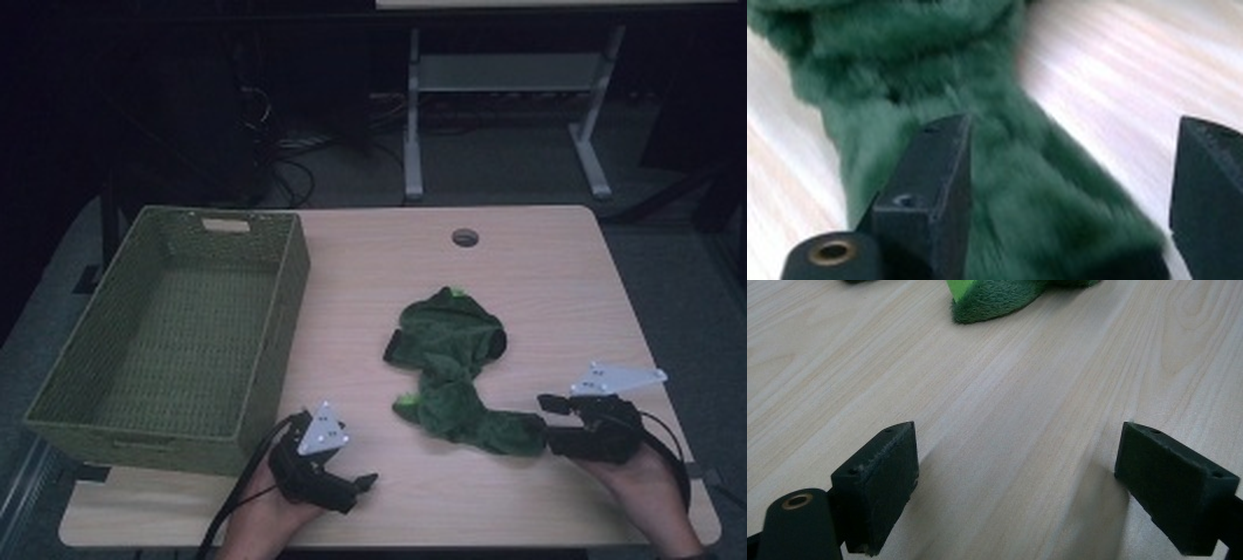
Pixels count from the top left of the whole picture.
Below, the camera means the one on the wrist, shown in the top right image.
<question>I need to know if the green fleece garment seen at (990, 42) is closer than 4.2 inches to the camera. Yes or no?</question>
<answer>No</answer>
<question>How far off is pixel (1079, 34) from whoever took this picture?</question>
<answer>Around 18.5 centimetres.</answer>
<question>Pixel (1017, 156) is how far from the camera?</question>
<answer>Roughly 14.2 centimetres from the viewpoint.</answer>
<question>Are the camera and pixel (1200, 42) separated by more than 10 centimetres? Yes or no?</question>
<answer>Yes</answer>
